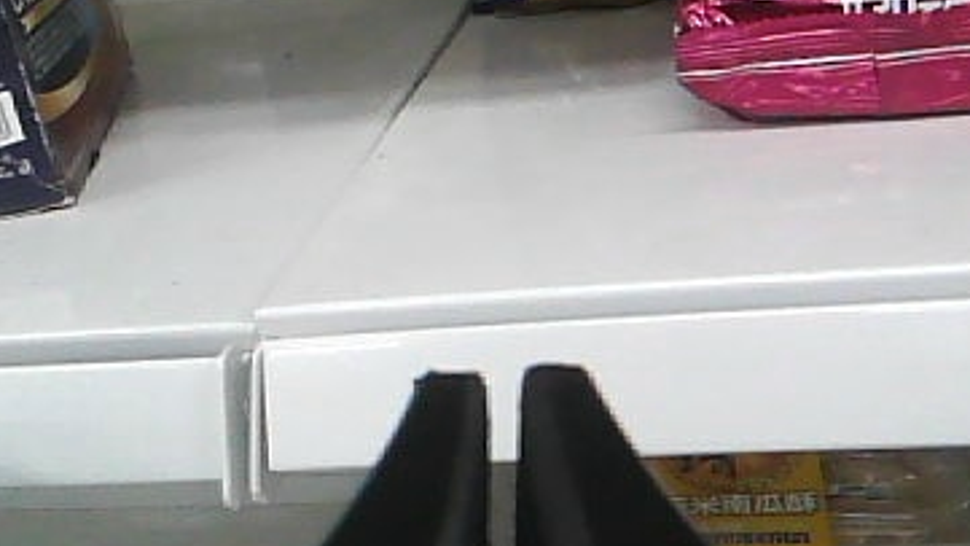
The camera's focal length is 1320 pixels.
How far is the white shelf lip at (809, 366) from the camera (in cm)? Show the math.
True size ≈ 2.7 cm
Opposite edges: (806, 310), (814, 447)
Size in pixels = √((814 − 806)² + (447 − 310)²) = 137 px
Depth = focal length × true size / size in pixels = 1320 × 2.7 / 137 = 26.0 cm
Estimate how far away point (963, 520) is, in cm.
53.5
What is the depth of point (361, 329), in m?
0.294
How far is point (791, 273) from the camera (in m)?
0.276
